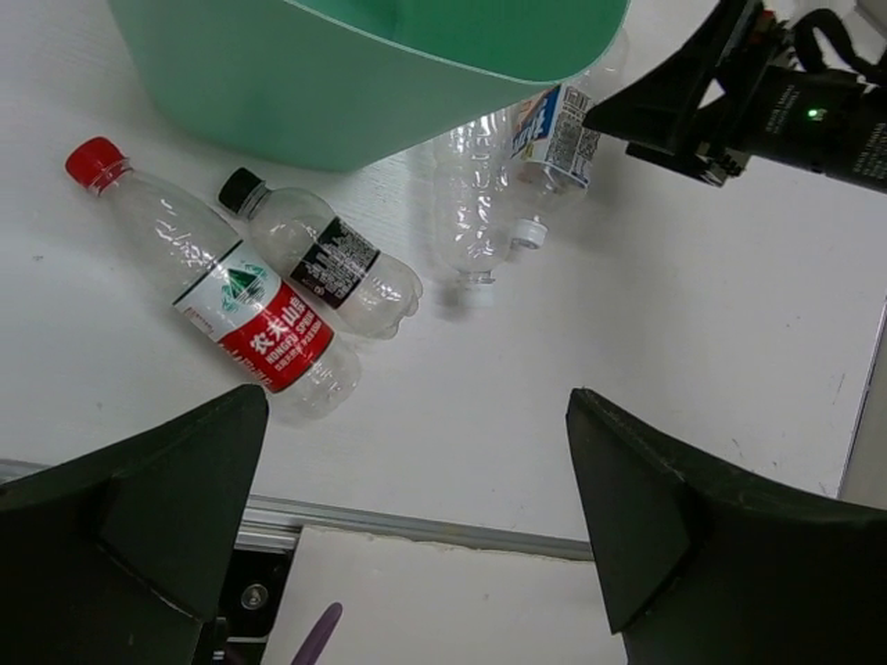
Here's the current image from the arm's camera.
Q1. Should someone behind the camera, looking the same way, grab the labelled bottle at (198, 263) with their right or left hand if they want to reach across their body?
A1. right

Q2. If motion from the plain bottle at (473, 222)'s position to the labelled bottle at (198, 263)'s position continued one more equal step, would it end up to the right or left of the labelled bottle at (198, 263)?
A2. left

